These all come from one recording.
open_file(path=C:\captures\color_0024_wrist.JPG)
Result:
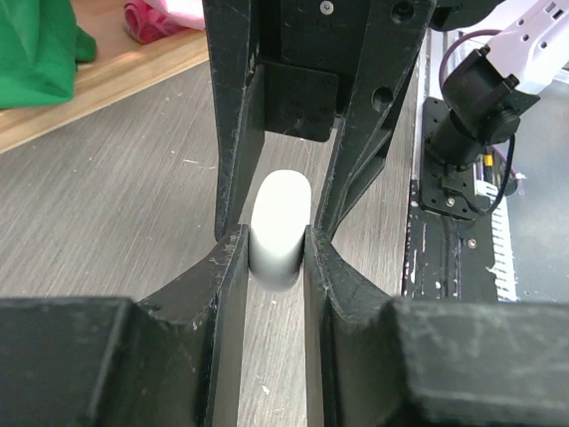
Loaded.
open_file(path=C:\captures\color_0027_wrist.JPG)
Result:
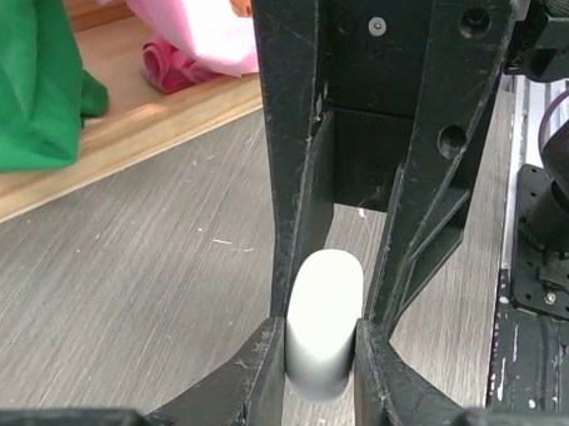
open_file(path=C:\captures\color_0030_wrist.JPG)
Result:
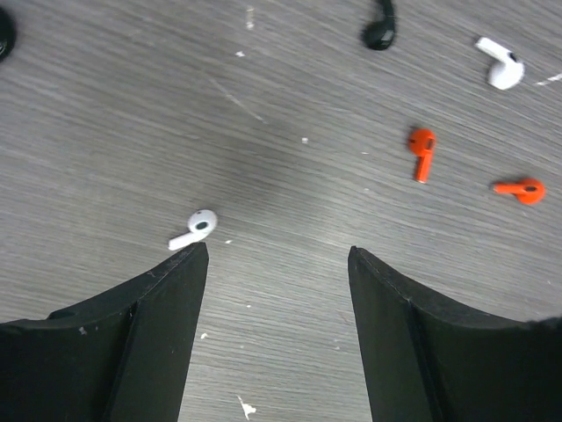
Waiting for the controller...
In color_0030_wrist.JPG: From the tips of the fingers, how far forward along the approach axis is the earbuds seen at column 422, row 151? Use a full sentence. The approach depth from the fingertips to the earbuds seen at column 422, row 151 is about 6.7 cm.
